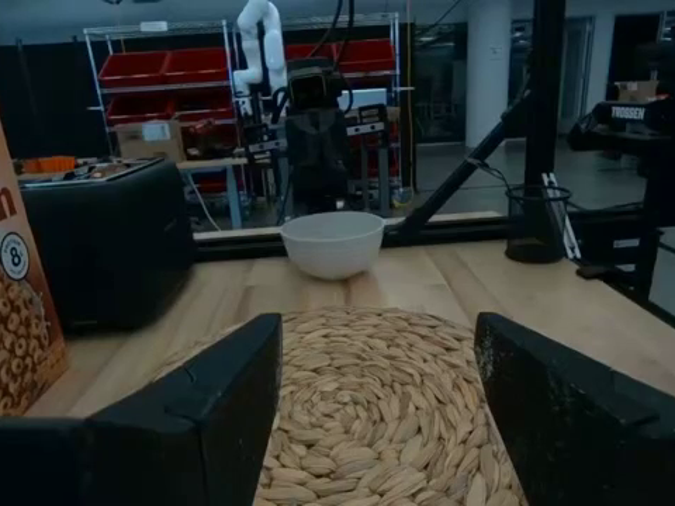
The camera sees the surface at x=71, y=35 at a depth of 4197 mm.
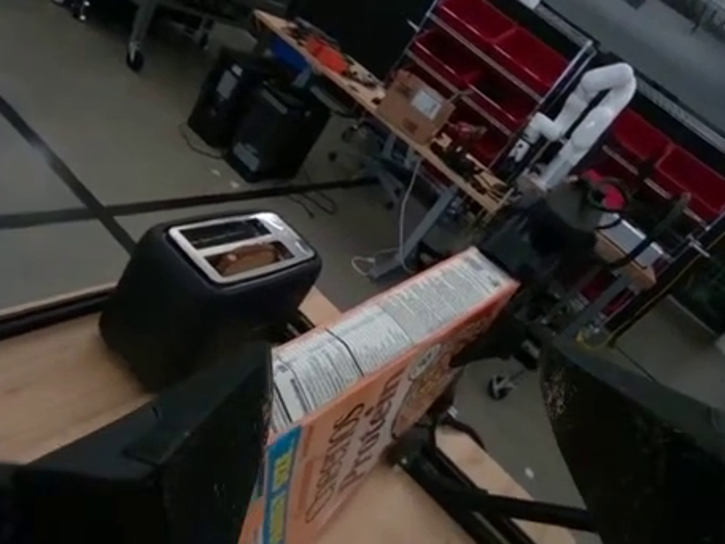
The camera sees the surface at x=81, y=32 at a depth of 3375 mm.
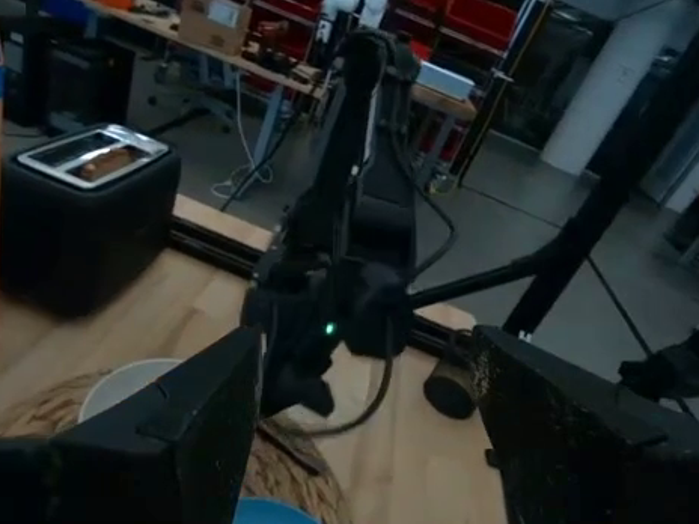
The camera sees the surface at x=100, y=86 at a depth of 2804 mm.
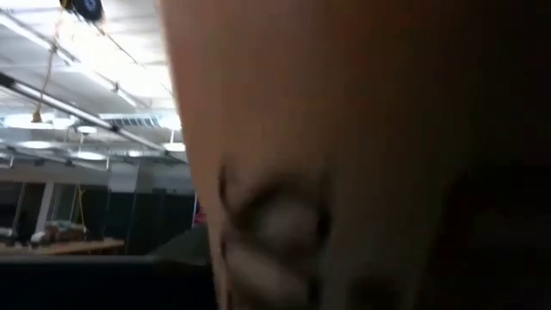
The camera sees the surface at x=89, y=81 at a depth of 3466 mm.
